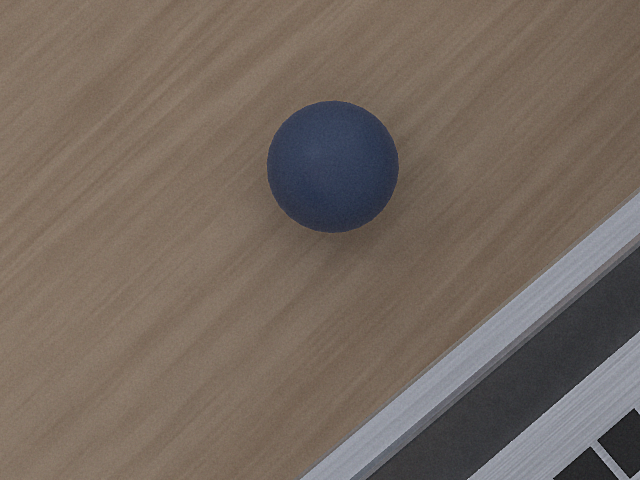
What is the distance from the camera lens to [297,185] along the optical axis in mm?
474

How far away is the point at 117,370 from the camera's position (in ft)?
1.64

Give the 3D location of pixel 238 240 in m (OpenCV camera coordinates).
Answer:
(-0.027, 0.000, 0.509)

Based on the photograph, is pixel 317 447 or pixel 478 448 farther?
pixel 317 447

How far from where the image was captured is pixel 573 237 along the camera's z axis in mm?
512

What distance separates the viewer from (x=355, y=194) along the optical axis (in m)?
0.47

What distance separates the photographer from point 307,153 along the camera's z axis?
472 mm

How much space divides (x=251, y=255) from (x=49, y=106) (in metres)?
0.09

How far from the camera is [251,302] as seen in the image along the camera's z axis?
1.659ft

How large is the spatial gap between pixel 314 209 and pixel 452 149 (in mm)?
64

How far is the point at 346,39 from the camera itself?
52.0 centimetres

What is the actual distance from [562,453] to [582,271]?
20.8cm

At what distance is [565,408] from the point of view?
19.35 inches

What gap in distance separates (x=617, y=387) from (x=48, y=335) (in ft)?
0.61

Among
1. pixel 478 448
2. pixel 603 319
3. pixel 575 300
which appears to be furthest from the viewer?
pixel 478 448

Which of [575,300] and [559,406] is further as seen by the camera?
[559,406]

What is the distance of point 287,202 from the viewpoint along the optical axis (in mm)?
481

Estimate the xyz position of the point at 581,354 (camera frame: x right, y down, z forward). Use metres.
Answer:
(0.070, 0.030, 0.404)

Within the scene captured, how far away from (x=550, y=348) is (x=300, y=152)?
0.16 metres

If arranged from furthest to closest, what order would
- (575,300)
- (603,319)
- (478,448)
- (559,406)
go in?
(559,406)
(478,448)
(603,319)
(575,300)

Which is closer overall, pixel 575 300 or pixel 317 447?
pixel 575 300

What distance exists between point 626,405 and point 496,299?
0.06 m

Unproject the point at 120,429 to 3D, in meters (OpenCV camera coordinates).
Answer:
(-0.065, 0.062, 0.498)
